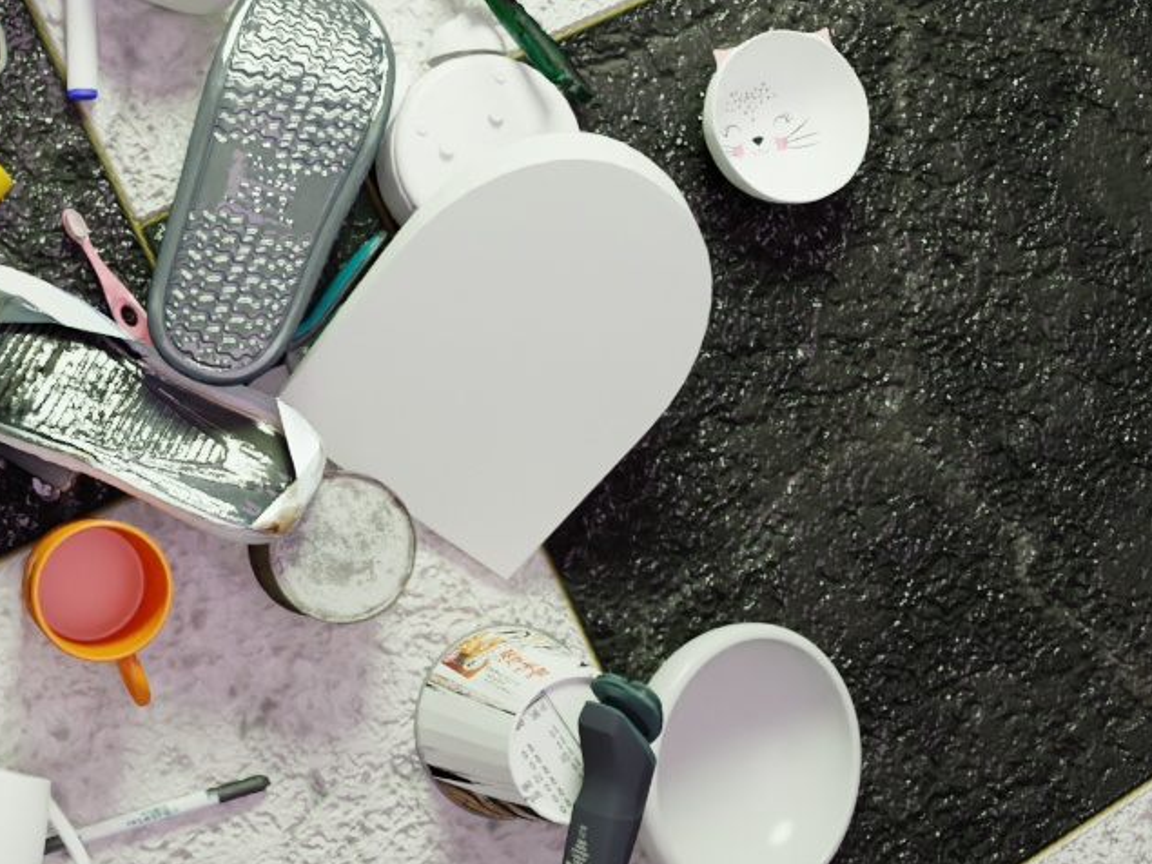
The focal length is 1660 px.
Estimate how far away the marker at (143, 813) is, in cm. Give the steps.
Opposite edges: (44, 848), (269, 779)
Physical size across the line of sight ≈ 14.1 cm
Size in the image = √((269 − 44)² + (848 − 779)²) = 235 px
Depth = focal length × physical size / size in the image = 1660 × 14.1 / 235 = 99.6 cm
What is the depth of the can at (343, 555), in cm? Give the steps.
Opposite edges: (281, 606), (397, 496)
Physical size across the line of sight ≈ 9.7 cm
Size in the image = √((397 − 281)² + (606 − 496)²) = 160 px
Depth = focal length × physical size / size in the image = 1660 × 9.7 / 160 = 100.6 cm
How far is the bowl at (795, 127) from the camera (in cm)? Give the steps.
Opposite edges: (789, 30), (789, 205)
Physical size across the line of sight ≈ 11.7 cm
Size in the image = 205 − 30 = 175 px
Depth = focal length × physical size / size in the image = 1660 × 11.7 / 175 = 111.0 cm
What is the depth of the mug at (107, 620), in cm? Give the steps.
Opposite edges: (135, 527), (135, 703)
Physical size across the line of sight ≈ 10.1 cm
Size in the image = 703 − 527 = 176 px
Depth = focal length × physical size / size in the image = 1660 × 10.1 / 176 = 95.3 cm
